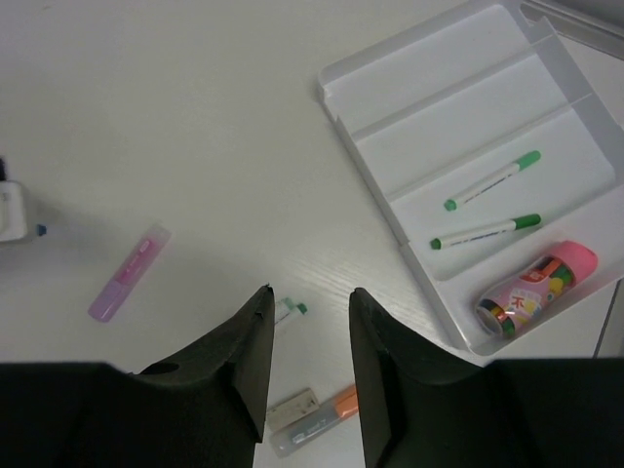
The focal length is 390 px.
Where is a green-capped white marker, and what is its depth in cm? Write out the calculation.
Position in the image: (488, 182)
Edge pixels: (445, 208), (539, 152)
Size in pixels = √((539 − 445)² + (208 − 152)²) = 109 px
True size ≈ 12.7 cm
Depth = focal length × true size ÷ size in pixels = 390 × 12.7 ÷ 109 = 45.4 cm
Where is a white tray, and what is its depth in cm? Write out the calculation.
Position in the image: (475, 88)
Edge pixels: (423, 24), (572, 304)
Size in pixels = √((572 − 423)² + (304 − 24)²) = 317 px
True size ≈ 35.0 cm
Depth = focal length × true size ÷ size in pixels = 390 × 35.0 ÷ 317 = 43.1 cm
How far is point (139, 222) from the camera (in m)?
0.421
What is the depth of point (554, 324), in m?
0.411
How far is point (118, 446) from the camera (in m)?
0.039
